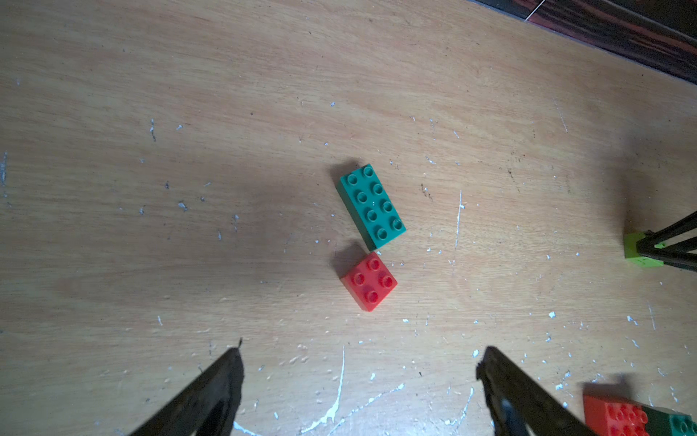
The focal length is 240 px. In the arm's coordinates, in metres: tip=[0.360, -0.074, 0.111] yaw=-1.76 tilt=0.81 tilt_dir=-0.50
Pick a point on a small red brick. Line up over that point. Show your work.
Small red brick: at (370, 281)
Where the gripper would land: (314, 328)
Gap right in the picture ≈ 0.040 m
Gap up in the picture ≈ 0.033 m
Picture right, in the arm's axes = (cos(yaw), sin(yaw)) = (cos(-1.76), sin(-1.76)) = (-0.188, -0.982)
Picture up, in the arm's axes = (-sin(yaw), cos(yaw)) = (0.982, -0.188)
Move = gap right · picture right + gap up · picture up = 0.040 · (-0.188, -0.982) + 0.033 · (0.982, -0.188) = (0.025, -0.045) m
Goal = tip + move = (0.360, -0.074) + (0.025, -0.045) = (0.385, -0.119) m
Length of the move = √(0.025² + (-0.045)²) = 0.051 m
Lined up before moving (within 0.02 m)? 0.051 ≥ 0.02, so no
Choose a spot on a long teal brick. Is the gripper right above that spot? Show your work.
Long teal brick: at (372, 205)
Where the gripper would land: (314, 328)
Gap right in the picture ≈ 0.043 m
Gap up in the picture ≈ 0.092 m
Picture right, in the arm's axes = (cos(yaw), sin(yaw)) = (cos(-1.76), sin(-1.76)) = (-0.188, -0.982)
Picture up, in the arm's axes = (-sin(yaw), cos(yaw)) = (0.982, -0.188)
Move = gap right · picture right + gap up · picture up = 0.043 · (-0.188, -0.982) + 0.092 · (0.982, -0.188) = (0.082, -0.060) m
Goal = tip + move = (0.360, -0.074) + (0.082, -0.060) = (0.442, -0.134) m
Length of the move = √(0.082² + (-0.060)²) = 0.102 m
Lined up (within 0.02 m)? 0.102 ≥ 0.02, so no
